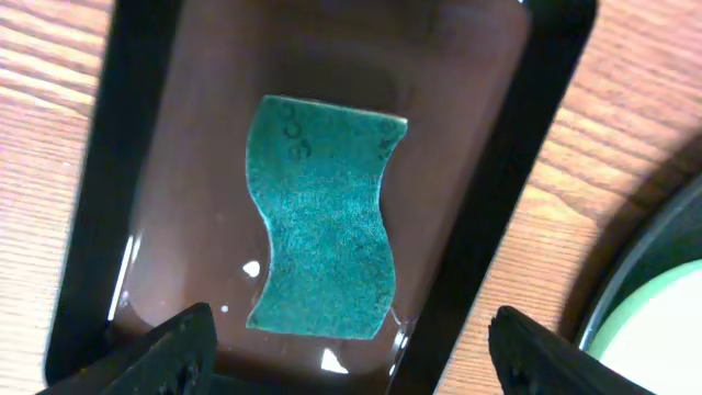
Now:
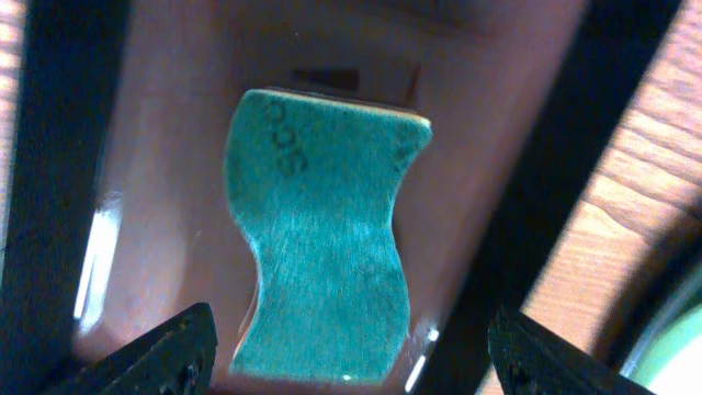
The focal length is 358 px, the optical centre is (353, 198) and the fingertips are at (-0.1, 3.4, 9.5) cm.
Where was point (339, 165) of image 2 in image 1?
[335, 153]
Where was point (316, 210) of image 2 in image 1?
[317, 190]
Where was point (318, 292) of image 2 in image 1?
[319, 260]
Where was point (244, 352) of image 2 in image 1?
[258, 313]
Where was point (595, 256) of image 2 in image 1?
[554, 238]
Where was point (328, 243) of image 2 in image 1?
[326, 218]
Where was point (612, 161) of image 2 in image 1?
[561, 156]
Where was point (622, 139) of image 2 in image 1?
[567, 137]
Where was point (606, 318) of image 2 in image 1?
[569, 294]
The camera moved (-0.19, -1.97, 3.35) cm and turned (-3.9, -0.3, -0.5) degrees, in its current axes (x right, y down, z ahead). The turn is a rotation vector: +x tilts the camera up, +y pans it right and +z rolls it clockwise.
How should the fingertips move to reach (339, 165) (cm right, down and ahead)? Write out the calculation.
Same point in image 1: (335, 153)
Lens distortion: small
Corrected for the turn = (335, 153) rotated by (3.9, 0.3, 0.5) degrees = (337, 128)
Disparity in y = 128 - 165 = -37 px
Pixels from centre = 128 - 198 = -70 px
Depth = (focal length * move down - pixels from centre * move ahead) / disparity = (358 * (-1.97) - (-70) * 3.35) / (-37) = (-705.26 - (-234.5)) / (-37) = -470.76 / (-37) = 12.7 cm
Right of the camera = (x - centre x) * depth / focal length = (339 - 353) * 12.7 / 358 = -0.5 cm
Down from the camera = (y - centre y) * depth / focal length = (165 - 198) * 12.7 / 358 = -1.2 cm
From the fingertips = (right, down, depth) - fingertips = (-0.5, -1.2, 12.7) - (-0.1, 3.4, 9.5) = (-0.4, -4.6, 3.2) cm
If I closed now, would that point be between the fingertips? no
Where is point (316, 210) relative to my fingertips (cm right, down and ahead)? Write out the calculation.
Same point in image 1: (317, 190)
Lens distortion: small
Corrected for the turn = (317, 190) rotated by (3.9, 0.3, 0.5) degrees = (319, 165)
Disparity in y = 165 - 210 = -45 px
Pixels from centre = 165 - 198 = -33 px
Depth = (focal length * move down - pixels from centre * move ahead) / disparity = (358 * (-1.97) - (-33) * 3.35) / (-45) = (-705.26 - (-110.55)) / (-45) = -594.71 / (-45) = 13.2 cm
Right of the camera = (x - centre x) * depth / focal length = (316 - 353) * 13.2 / 358 = -1.4 cm
Down from the camera = (y - centre y) * depth / focal length = (210 - 198) * 13.2 / 358 = 0.4 cm
From the fingertips = (right, down, depth) - fingertips = (-1.4, 0.4, 13.2) - (-0.1, 3.4, 9.5) = (-1.3, -3.0, 3.7) cm
If I closed now, would that point be between the fingertips? no
